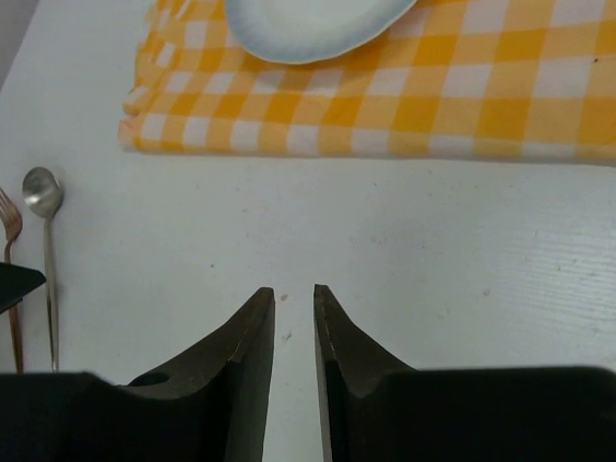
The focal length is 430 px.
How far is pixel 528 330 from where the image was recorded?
0.725 ft

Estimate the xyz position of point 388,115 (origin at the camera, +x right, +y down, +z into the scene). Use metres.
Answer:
(0.052, -0.075, 0.283)

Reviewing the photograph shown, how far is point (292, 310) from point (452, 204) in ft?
0.401

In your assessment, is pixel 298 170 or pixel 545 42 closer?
pixel 545 42

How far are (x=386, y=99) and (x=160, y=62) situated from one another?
0.249 meters

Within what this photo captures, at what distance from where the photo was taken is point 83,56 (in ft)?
1.673

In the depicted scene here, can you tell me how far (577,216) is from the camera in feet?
0.740

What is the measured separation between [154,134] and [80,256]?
13.8 cm

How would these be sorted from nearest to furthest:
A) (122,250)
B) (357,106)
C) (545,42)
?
(545,42), (357,106), (122,250)

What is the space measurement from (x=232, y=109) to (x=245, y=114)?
0.049ft

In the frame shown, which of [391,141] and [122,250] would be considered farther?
[122,250]

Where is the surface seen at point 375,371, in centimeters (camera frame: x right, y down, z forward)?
(1.2, 2.5, 7.6)

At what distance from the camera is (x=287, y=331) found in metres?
0.284

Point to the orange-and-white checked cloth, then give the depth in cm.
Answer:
(504, 84), 25.6 cm

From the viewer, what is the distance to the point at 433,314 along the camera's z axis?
0.245m

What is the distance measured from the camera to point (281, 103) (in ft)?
1.069

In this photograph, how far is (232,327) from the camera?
104 mm

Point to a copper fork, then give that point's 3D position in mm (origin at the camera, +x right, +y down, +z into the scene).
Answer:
(11,232), at (-325, 1, 468)

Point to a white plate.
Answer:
(318, 13)

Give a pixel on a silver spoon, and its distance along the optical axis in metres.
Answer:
[43, 199], 0.436 metres

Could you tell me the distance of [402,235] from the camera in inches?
10.50
